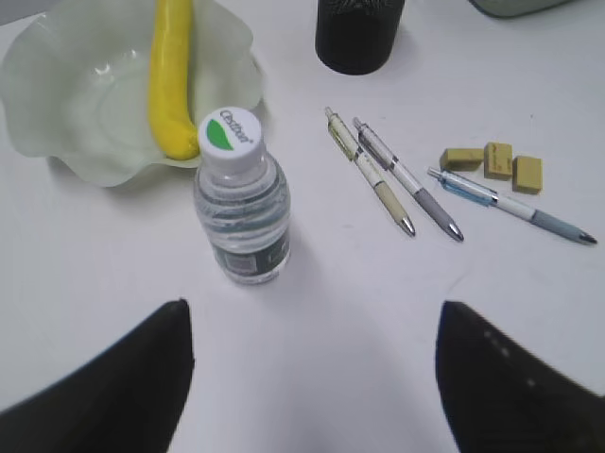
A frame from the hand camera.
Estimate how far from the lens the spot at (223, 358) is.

About 343 mm

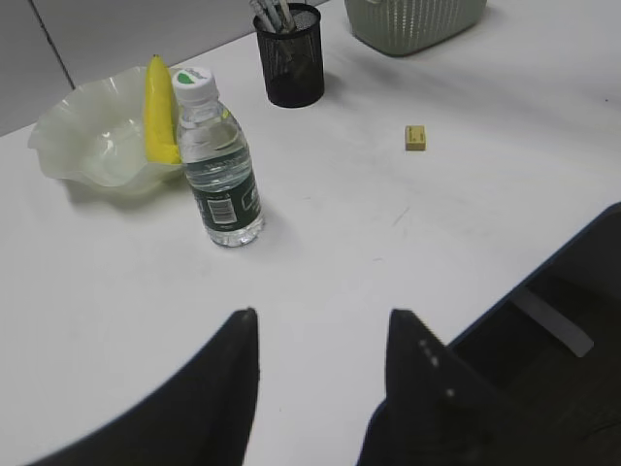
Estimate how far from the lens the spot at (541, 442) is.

About 66 mm

